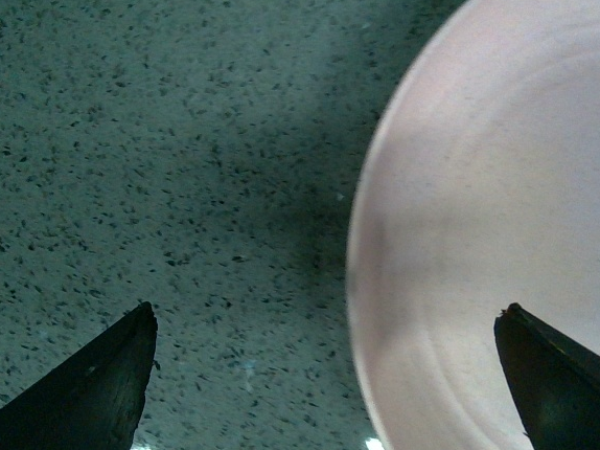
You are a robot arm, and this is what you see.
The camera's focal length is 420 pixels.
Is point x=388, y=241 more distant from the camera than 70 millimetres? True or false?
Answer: true
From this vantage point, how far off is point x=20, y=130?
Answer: About 143 millimetres.
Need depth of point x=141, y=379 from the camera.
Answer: Roughly 89 millimetres from the viewpoint.
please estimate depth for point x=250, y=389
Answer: Roughly 142 millimetres from the viewpoint.
